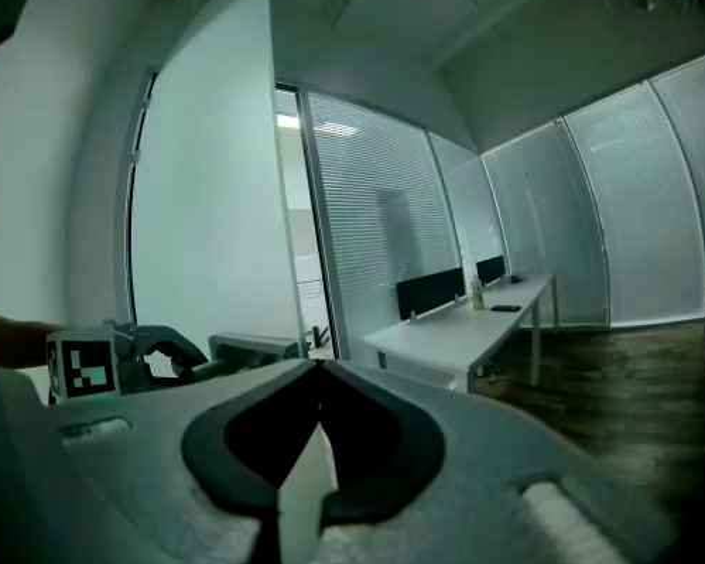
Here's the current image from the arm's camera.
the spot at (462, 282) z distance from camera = 1703 millimeters.
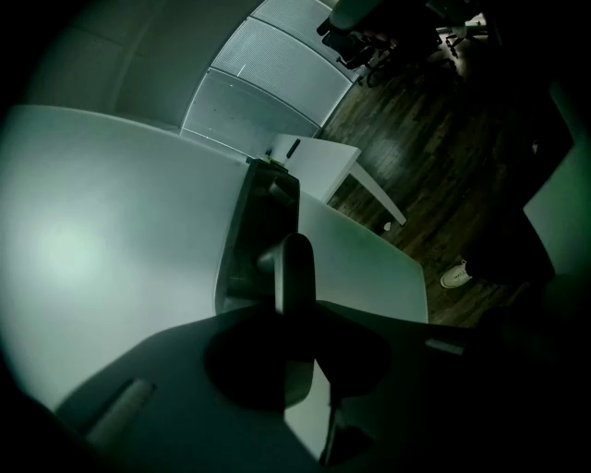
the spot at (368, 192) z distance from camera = 1174 millimeters.
